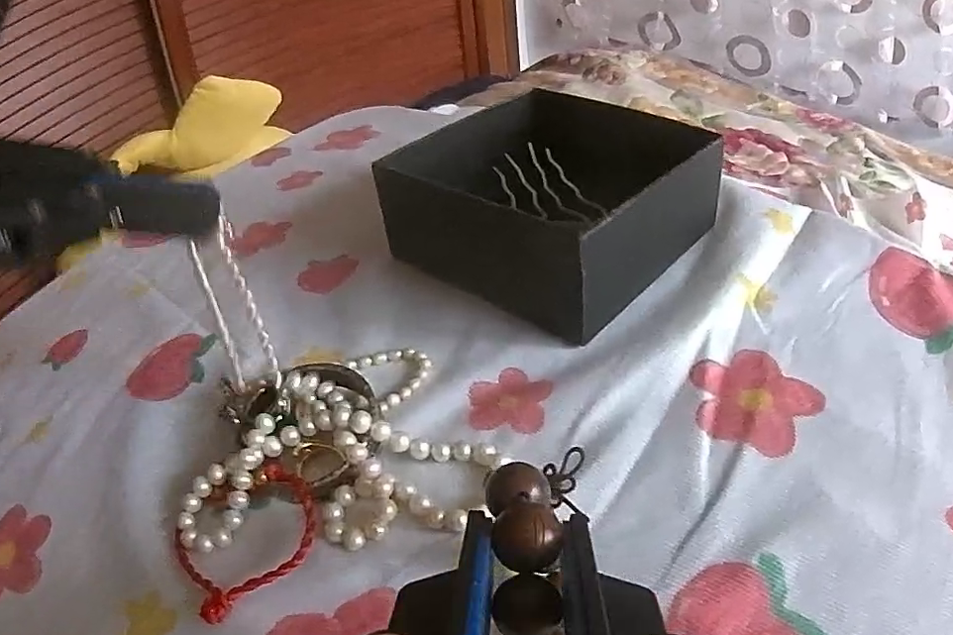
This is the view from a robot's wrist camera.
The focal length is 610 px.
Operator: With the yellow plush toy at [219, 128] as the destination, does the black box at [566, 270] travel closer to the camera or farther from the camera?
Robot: farther
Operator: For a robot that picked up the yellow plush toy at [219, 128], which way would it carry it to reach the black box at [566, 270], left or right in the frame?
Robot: right
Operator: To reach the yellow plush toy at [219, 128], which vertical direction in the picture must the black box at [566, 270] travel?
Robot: up
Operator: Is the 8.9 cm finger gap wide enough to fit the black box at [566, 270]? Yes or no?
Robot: no
